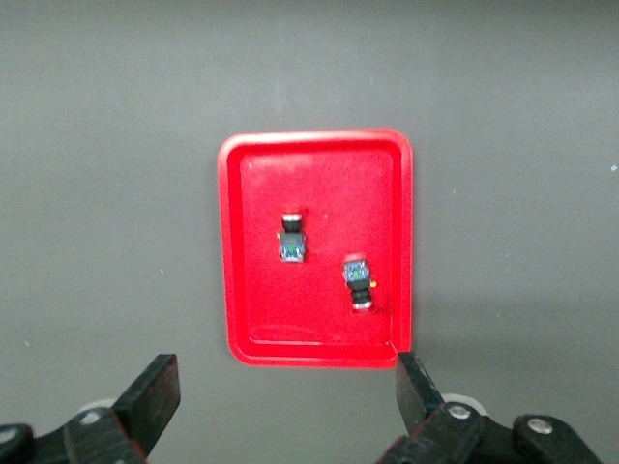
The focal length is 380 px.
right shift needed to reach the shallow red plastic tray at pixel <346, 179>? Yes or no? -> Yes.
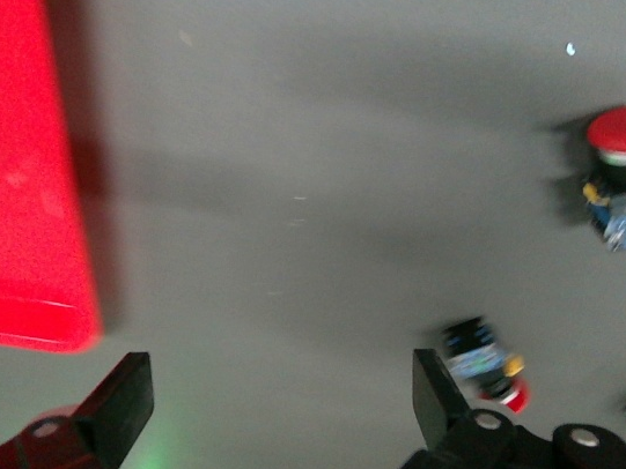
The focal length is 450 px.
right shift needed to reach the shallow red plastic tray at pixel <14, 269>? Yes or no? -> No.
